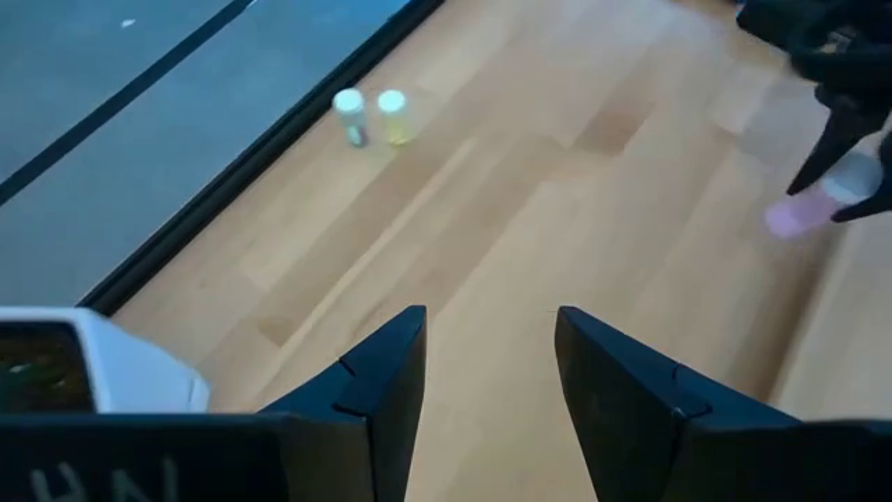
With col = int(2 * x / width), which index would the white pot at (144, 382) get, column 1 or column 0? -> Column 0.
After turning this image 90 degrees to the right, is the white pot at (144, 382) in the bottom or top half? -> Top.
